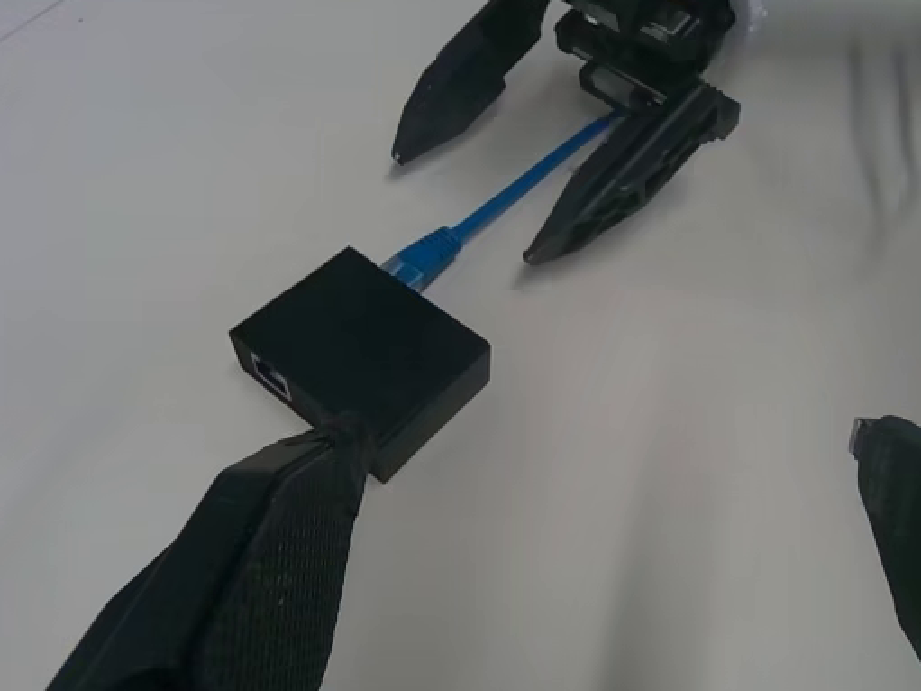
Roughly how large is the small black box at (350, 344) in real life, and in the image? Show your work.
Physical size ≈ 5.7 cm
Opposite edges: (287, 293), (446, 421)
Size in pixels = √((446 - 287)² + (421 - 293)²) = 204 px
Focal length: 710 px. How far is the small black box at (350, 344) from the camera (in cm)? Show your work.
Depth = focal length × physical size / size in pixels = 710 × 5.7 / 204 = 19.8 cm
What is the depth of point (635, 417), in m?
0.204
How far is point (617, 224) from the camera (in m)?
0.247
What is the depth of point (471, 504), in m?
0.185
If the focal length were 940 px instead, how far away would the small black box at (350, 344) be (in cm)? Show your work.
Depth = focal length × physical size / size in pixels = 940 × 5.7 / 204 = 26.3 cm
